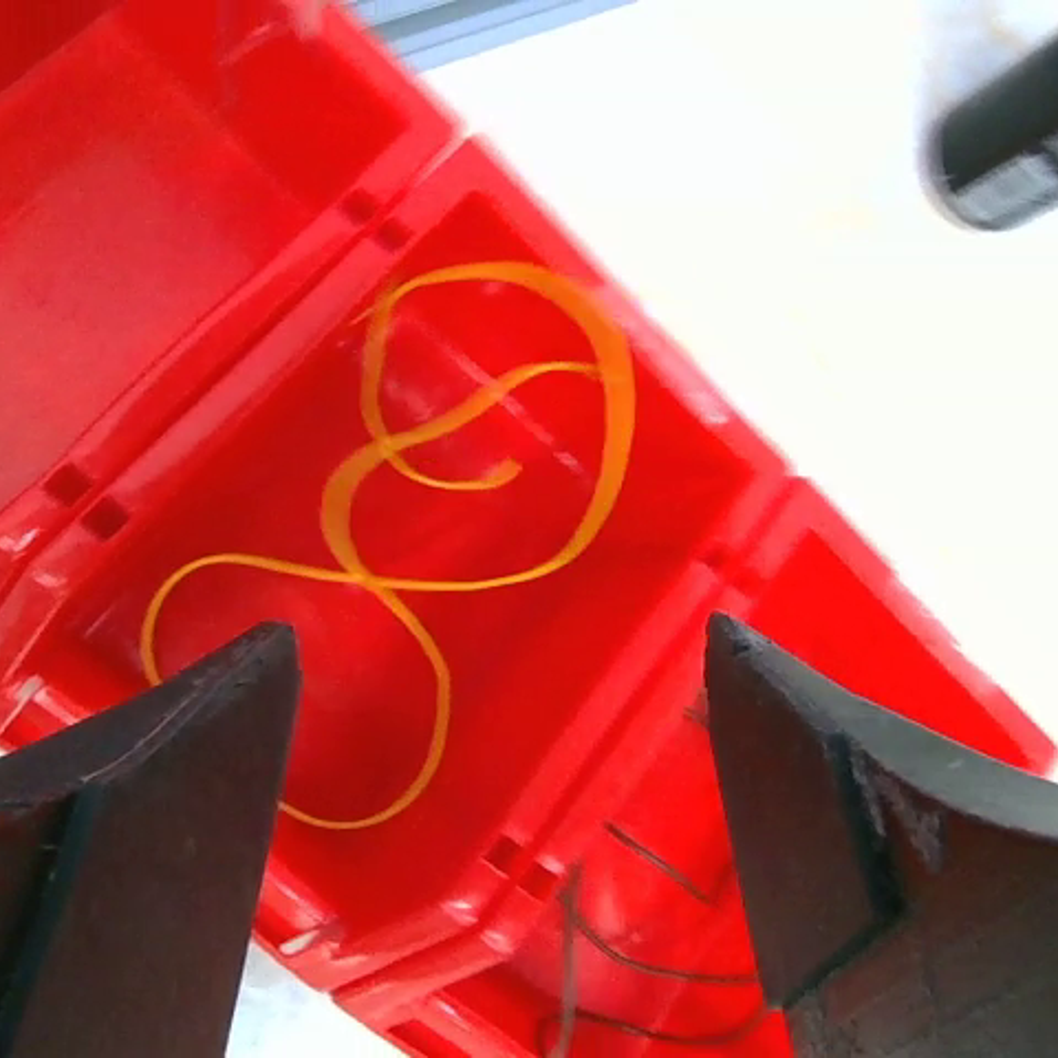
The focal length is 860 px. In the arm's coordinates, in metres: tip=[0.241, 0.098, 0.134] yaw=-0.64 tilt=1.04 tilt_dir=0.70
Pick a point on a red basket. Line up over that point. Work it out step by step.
Red basket: at (51, 203)
Where the gripper would land: (358, 641)
Offset right in the picture ≈ -0.091 m
Offset up in the picture ≈ 0.126 m
Picture right, in the arm's axes = (cos(yaw), sin(yaw)) = (cos(-0.64), sin(-0.64)) = (0.802, -0.597)
Picture up, in the arm's axes = (-sin(yaw), cos(yaw)) = (0.597, 0.802)
Move = offset right × picture right + offset up × picture up = -0.091 × (0.802, -0.597) + 0.126 × (0.597, 0.802) = (0.002, 0.155) m
Goal = tip + move = (0.241, 0.098) + (0.002, 0.155) = (0.243, 0.253) m
Length of the move = √(0.002² + 0.155²) = 0.155 m
Lined up before moving (within 0.02 m)? 0.155 ≥ 0.02, so no
